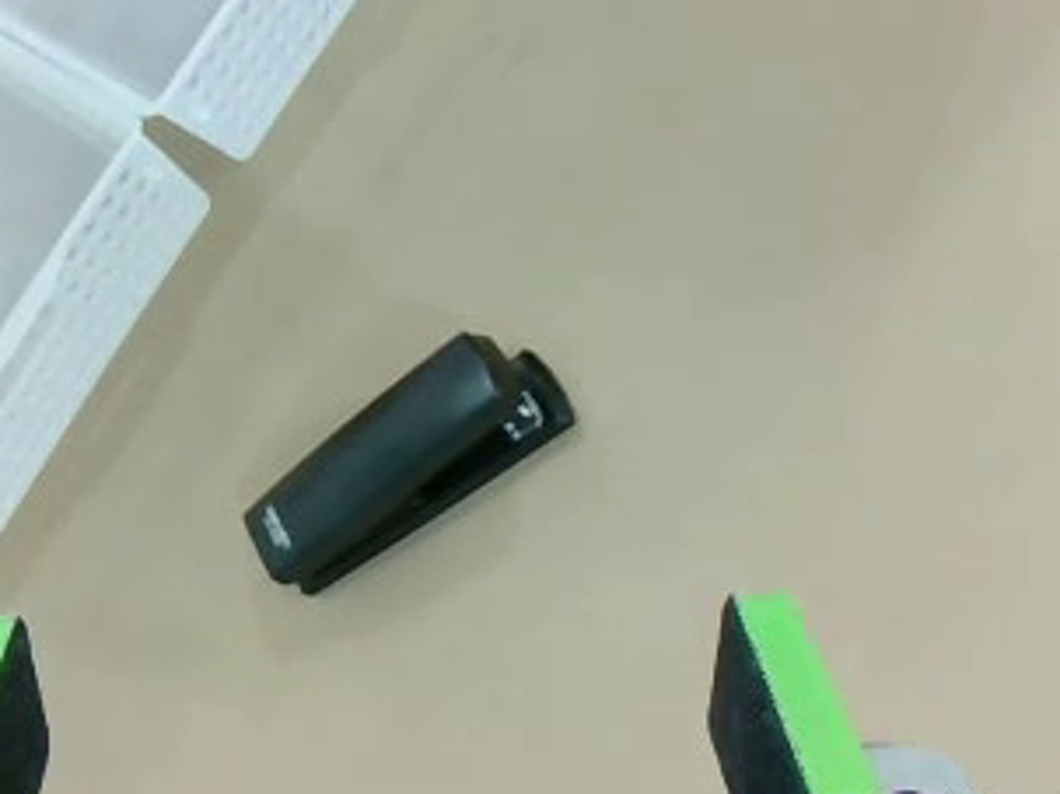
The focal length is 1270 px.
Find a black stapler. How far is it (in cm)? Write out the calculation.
Pixel: (470, 410)
Endpoints: (259, 551), (541, 363)
Size in pixels = √((541 − 259)² + (551 − 363)²) = 339 px
Real size ≈ 11.9 cm
Depth = focal length × real size ÷ size in pixels = 1270 × 11.9 ÷ 339 = 44.6 cm
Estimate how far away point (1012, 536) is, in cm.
36.4
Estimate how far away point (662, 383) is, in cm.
43.3
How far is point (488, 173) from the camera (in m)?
0.491
